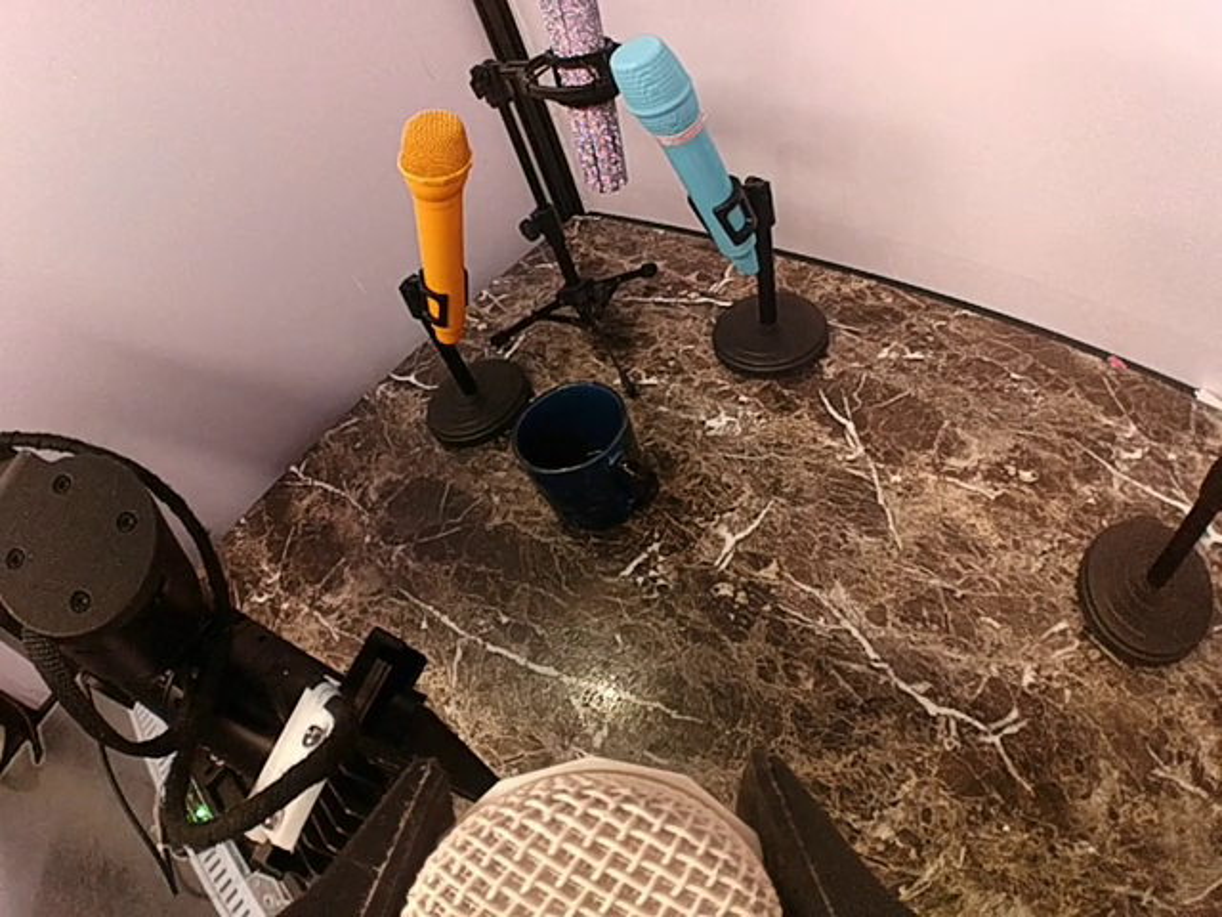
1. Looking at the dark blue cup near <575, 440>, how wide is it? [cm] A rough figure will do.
Just about 8 cm.
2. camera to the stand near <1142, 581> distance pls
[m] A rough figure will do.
0.33 m or so.
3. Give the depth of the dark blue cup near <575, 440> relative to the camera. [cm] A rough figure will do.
Around 53 cm.
